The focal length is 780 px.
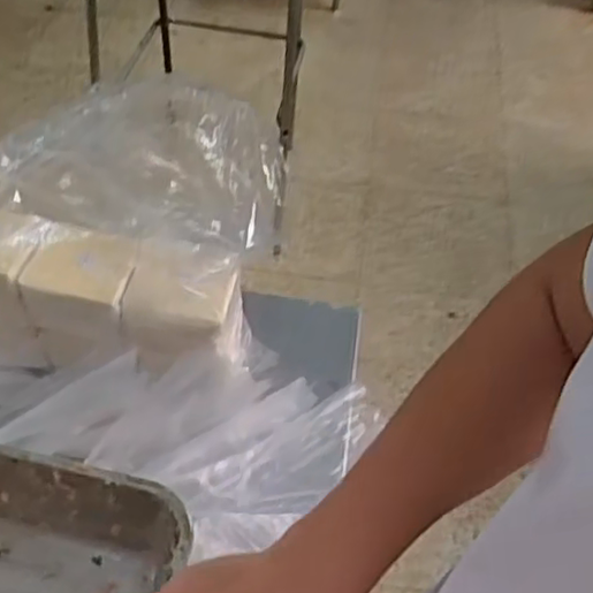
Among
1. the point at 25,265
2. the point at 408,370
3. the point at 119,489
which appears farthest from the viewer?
the point at 408,370

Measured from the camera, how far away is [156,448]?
2.323 ft

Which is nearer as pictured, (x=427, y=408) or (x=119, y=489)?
(x=427, y=408)

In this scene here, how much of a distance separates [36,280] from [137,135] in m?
0.211

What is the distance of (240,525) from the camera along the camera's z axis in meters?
0.652

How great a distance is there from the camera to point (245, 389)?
72.9 centimetres

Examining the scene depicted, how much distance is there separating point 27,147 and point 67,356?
200 mm

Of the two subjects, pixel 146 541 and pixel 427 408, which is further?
pixel 146 541

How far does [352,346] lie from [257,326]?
114 millimetres

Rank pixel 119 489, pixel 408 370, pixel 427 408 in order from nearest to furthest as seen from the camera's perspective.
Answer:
pixel 427 408, pixel 119 489, pixel 408 370

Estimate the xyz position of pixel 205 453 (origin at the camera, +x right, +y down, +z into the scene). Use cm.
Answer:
(-8.5, 14.6, 71.4)

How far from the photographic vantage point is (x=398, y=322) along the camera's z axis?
2323 mm

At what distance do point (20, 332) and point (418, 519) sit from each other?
467 millimetres

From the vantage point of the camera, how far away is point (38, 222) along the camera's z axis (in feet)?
2.334

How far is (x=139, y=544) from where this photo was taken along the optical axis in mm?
655

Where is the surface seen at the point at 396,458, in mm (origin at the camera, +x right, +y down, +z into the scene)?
(60, 98, 466)

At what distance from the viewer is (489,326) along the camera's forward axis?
1.621 ft

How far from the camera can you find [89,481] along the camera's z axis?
62.4 centimetres

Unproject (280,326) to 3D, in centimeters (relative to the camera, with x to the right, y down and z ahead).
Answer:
(-1.7, 3.2, 83.1)

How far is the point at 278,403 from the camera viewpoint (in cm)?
74.4

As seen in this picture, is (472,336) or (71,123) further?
(71,123)

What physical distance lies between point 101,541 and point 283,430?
19.7cm
